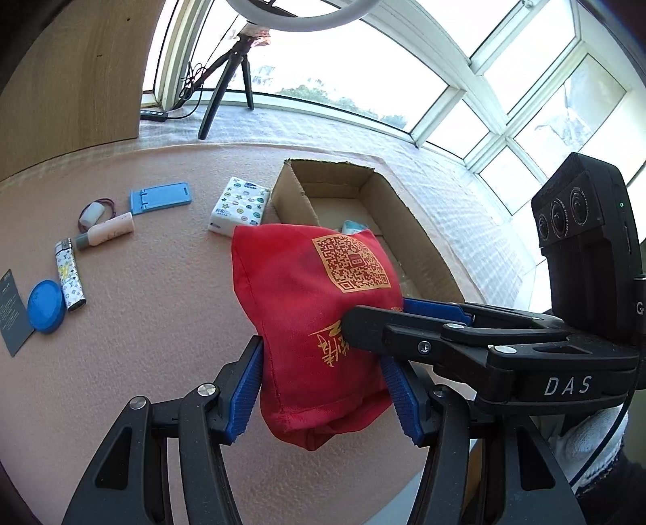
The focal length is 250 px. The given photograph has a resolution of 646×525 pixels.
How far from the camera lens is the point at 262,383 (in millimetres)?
101

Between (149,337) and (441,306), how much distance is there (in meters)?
0.225

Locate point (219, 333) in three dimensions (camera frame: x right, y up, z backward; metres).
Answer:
(-0.092, -0.051, -0.200)

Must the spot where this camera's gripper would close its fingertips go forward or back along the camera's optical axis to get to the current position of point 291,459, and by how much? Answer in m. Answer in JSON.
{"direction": "forward", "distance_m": 0.035}

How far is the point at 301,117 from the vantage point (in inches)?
20.59

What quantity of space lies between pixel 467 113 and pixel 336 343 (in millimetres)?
1315

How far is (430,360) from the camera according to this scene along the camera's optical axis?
0.078 metres

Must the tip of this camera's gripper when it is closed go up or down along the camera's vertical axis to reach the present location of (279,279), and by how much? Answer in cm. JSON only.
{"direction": "up", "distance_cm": 3.3}

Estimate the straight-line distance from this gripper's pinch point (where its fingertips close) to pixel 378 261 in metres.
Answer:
0.052

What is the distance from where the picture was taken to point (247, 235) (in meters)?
0.124

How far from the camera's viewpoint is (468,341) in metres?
0.071

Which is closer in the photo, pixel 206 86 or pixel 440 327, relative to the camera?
pixel 440 327

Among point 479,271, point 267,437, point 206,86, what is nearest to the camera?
point 267,437

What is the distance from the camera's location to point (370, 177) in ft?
1.212

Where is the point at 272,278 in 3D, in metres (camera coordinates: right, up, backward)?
(-0.024, -0.001, -0.115)

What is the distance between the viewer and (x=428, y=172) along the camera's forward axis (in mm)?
742

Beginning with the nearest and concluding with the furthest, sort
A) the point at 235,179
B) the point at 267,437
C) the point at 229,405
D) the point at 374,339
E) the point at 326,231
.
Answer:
the point at 229,405 < the point at 374,339 < the point at 326,231 < the point at 267,437 < the point at 235,179

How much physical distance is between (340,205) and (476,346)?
328mm

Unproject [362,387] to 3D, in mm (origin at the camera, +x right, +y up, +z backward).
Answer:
(18, -54, -111)

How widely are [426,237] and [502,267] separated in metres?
0.538

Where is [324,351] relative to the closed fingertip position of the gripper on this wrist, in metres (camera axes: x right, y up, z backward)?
(0.000, 0.003, 0.029)

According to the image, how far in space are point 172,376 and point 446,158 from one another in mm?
1385

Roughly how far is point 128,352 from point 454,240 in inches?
24.76

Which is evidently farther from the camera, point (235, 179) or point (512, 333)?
point (235, 179)

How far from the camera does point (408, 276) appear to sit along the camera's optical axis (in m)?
0.351

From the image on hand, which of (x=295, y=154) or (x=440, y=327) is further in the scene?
(x=295, y=154)

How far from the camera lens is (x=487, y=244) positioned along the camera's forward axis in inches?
26.35
